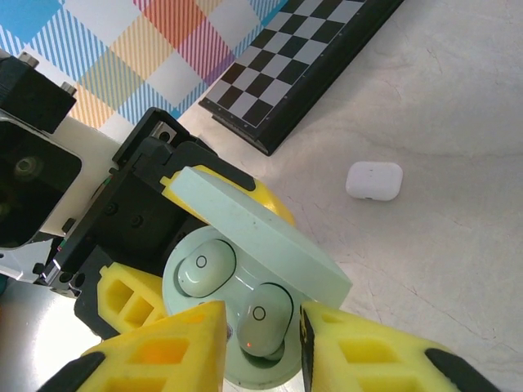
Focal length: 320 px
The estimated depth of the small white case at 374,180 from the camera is 0.353 meters.
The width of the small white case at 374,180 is 0.059 meters.
